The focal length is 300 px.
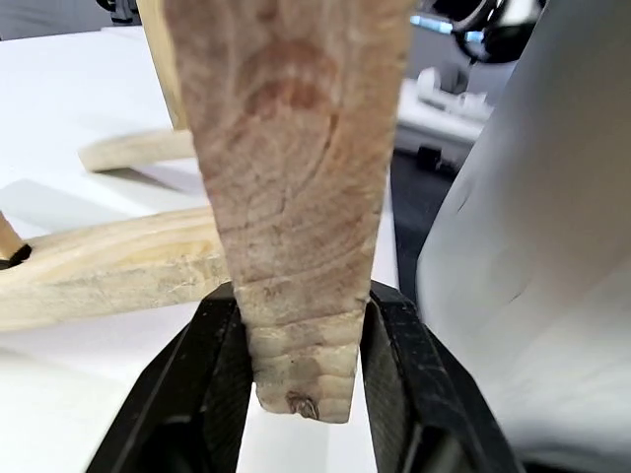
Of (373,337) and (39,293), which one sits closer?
(373,337)

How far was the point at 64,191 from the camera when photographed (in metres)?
0.242

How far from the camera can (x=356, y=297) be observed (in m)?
0.065

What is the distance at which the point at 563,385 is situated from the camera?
0.337 ft

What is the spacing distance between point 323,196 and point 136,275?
9.7 cm

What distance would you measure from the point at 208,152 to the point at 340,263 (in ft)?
0.105

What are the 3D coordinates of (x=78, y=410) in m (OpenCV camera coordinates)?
(-0.108, 0.069, 0.135)

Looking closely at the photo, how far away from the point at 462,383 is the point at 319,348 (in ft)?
0.105

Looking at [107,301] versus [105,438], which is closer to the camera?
[105,438]

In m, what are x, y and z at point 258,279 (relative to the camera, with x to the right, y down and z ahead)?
(-0.012, 0.005, 0.063)

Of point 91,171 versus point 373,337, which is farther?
point 91,171

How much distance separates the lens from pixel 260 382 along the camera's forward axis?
8.2 cm

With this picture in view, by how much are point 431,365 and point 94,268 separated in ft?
0.416

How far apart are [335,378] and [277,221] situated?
48mm

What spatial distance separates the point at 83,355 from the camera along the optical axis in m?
0.150

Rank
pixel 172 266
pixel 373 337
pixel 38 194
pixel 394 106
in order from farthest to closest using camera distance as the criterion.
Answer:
pixel 38 194 > pixel 172 266 > pixel 373 337 > pixel 394 106

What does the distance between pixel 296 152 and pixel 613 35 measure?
0.121 m

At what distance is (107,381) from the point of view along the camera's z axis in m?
0.144

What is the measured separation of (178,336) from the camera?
0.213 feet

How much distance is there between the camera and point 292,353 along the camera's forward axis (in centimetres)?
7.5

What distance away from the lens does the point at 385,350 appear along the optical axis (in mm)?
64

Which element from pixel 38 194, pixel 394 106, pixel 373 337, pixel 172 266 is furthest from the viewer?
pixel 38 194

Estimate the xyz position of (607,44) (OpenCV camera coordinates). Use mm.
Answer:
(96, -70, 95)
